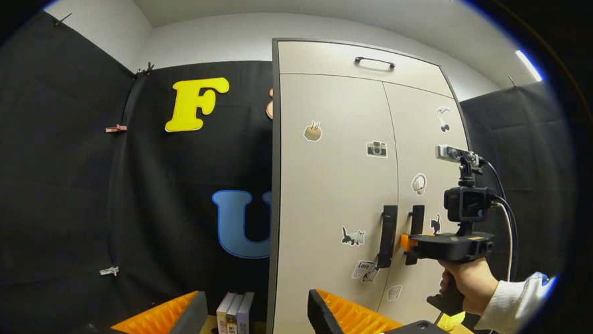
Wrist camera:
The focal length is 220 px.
**Order the pale shoe cabinet at (337,218) and the spot at pixel (336,45) by distance to the camera: which is closest?**
The pale shoe cabinet at (337,218).

**The spot at pixel (148,131) and the spot at pixel (334,156): distance?**
77.0 cm.

**please estimate depth for the spot at pixel (312,105)**
45.8 cm.

